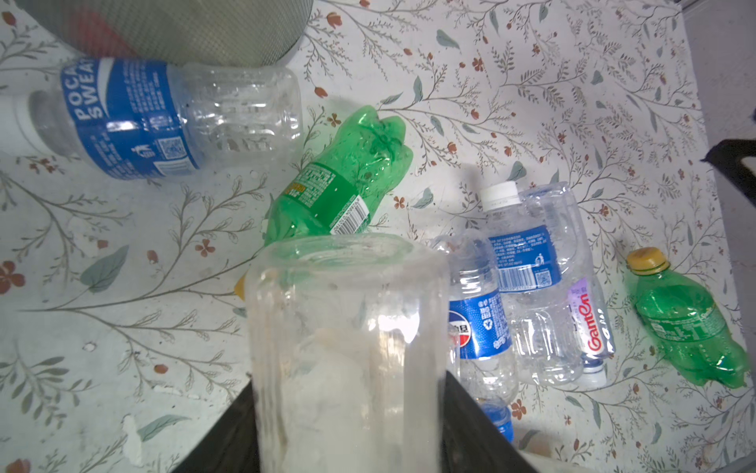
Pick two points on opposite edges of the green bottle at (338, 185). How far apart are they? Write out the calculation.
Real size ≈ 5.3 cm
Edges: (311, 162), (372, 215)
Size in the image = sqrt((372 - 311)^2 + (215 - 162)^2) = 81 px
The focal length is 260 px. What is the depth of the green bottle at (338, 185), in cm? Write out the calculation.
Distance from the camera = focal length * real size / size in the image = 260 * 5.3 / 81 = 17.0 cm
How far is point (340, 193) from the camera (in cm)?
16.7
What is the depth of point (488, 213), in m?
0.243
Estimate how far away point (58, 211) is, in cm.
17.0
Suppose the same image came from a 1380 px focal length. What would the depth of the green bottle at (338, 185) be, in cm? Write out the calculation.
Distance from the camera = focal length * real size / size in the image = 1380 * 5.3 / 81 = 90.3 cm
